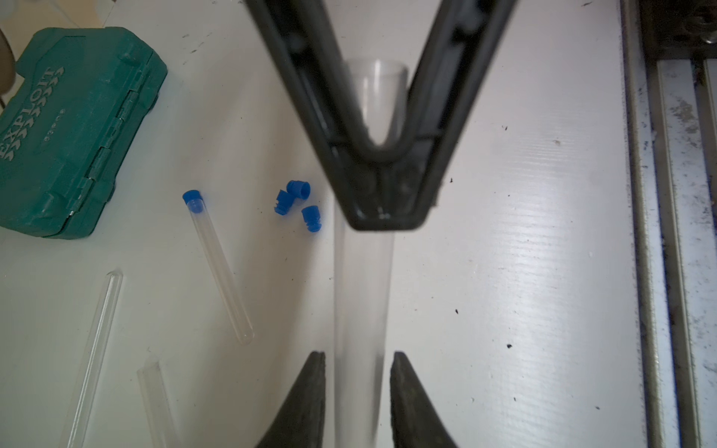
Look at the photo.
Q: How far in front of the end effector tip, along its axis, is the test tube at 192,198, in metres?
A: 0.186 metres.
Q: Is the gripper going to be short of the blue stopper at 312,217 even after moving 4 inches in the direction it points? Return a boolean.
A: True
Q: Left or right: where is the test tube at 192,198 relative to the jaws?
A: Left.
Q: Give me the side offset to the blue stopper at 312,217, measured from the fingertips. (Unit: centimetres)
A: 4.1 centimetres to the left.
